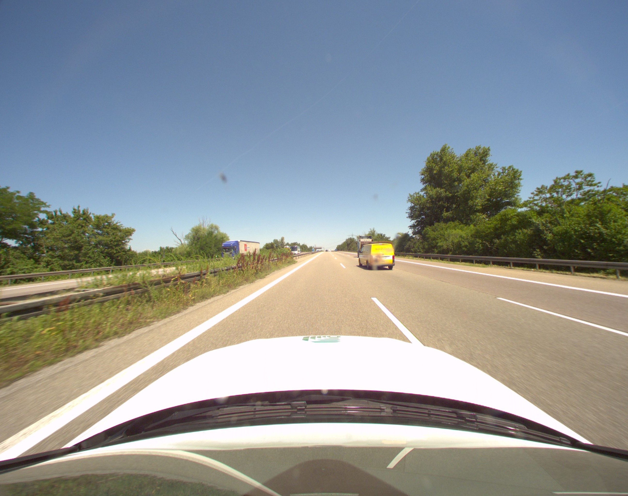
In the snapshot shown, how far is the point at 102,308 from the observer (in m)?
4.51

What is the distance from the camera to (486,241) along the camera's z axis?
22.6 m

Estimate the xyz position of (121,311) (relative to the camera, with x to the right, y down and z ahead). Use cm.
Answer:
(-420, 137, 501)

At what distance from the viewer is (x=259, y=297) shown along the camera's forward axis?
745 centimetres

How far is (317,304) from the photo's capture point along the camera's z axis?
21.4ft

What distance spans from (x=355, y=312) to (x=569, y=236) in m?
17.9

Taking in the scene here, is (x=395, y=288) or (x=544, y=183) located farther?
(x=544, y=183)

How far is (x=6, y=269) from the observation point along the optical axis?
752 inches

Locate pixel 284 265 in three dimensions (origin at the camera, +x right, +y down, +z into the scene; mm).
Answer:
(-3144, 1741, 21953)

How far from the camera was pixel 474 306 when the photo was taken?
20.0 ft

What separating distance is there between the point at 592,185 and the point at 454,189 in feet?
76.7

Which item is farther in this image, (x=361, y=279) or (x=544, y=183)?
(x=544, y=183)

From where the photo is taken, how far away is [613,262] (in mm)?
11077

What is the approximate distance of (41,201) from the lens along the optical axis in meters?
26.2

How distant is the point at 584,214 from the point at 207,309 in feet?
67.6

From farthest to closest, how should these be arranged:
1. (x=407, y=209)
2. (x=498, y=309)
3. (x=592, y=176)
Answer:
(x=407, y=209) > (x=592, y=176) > (x=498, y=309)

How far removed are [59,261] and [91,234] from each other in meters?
5.38

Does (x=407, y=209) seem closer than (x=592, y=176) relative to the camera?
No

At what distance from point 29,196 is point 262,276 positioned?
31.0 metres

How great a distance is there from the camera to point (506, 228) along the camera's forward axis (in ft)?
67.0

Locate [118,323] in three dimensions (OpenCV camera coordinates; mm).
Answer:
(-4112, 1567, 4827)

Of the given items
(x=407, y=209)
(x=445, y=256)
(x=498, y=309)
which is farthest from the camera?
(x=407, y=209)

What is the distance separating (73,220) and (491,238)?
146ft
